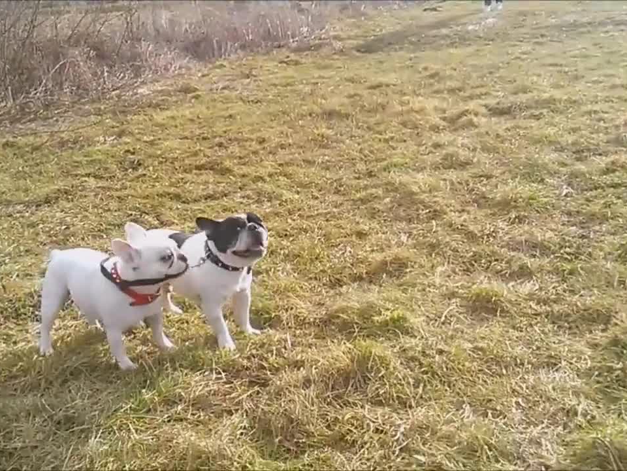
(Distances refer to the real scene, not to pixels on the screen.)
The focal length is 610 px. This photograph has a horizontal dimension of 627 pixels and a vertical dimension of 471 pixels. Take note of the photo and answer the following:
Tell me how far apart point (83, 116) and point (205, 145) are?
241 centimetres

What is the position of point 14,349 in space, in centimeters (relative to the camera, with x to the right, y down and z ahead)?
(-155, 59, 319)

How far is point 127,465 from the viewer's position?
2.39 meters

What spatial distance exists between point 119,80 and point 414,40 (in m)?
7.11

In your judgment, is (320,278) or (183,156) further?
(183,156)

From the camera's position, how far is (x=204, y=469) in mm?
2364

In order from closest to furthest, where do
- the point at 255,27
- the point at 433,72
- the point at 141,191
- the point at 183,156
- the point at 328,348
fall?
the point at 328,348, the point at 141,191, the point at 183,156, the point at 433,72, the point at 255,27

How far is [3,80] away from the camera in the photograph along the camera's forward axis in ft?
27.1

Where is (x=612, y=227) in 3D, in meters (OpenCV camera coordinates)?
(2.15, -0.06, 4.38)

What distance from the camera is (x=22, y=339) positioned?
10.9 ft

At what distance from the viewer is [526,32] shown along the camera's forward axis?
45.1 ft

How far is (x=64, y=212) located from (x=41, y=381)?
2575 mm

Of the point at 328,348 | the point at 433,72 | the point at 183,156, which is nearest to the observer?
the point at 328,348

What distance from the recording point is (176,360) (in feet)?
9.85

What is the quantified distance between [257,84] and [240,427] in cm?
820

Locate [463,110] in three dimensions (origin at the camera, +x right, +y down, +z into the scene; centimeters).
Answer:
(186, -155, 758)

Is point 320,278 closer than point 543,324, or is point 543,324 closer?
point 543,324

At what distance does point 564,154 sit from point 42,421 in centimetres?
516

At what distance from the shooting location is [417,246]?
4301mm

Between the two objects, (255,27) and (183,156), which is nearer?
(183,156)

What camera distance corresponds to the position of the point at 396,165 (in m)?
5.96

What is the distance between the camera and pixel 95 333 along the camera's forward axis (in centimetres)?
326

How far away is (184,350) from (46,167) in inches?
161
